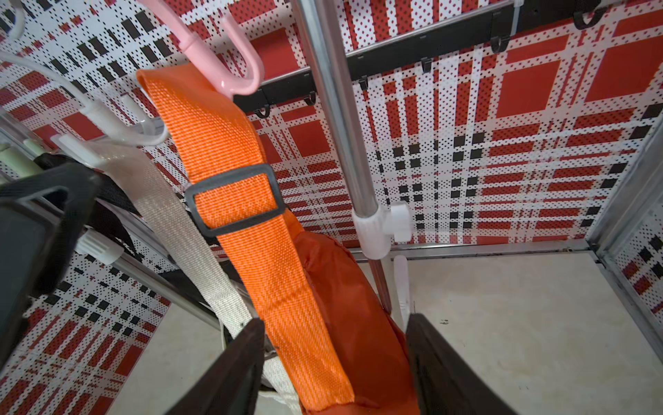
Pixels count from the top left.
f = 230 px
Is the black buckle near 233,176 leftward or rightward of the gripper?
left
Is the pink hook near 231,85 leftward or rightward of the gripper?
left
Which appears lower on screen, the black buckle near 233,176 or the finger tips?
the finger tips
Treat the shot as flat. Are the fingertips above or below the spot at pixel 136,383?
above
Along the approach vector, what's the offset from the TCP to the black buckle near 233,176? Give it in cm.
5.9 cm
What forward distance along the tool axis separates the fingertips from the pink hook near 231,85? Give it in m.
0.096 m
